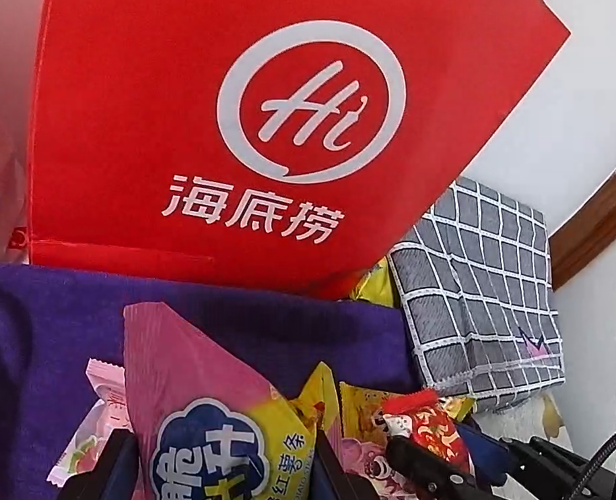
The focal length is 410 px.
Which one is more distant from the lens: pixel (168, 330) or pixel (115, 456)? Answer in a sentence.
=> My answer is pixel (168, 330).
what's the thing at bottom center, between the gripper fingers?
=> pink and yellow snack packet
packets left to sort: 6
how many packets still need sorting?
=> There are 6 packets left to sort.
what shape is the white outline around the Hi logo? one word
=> circle
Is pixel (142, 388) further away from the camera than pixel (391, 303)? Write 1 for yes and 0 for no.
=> 0
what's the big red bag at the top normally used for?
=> carrying food or shopping
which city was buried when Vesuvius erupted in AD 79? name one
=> Pompeii was buried by the eruption of Vesuvius in AD 79.
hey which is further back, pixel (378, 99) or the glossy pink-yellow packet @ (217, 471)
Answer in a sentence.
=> My answer is pixel (378, 99).
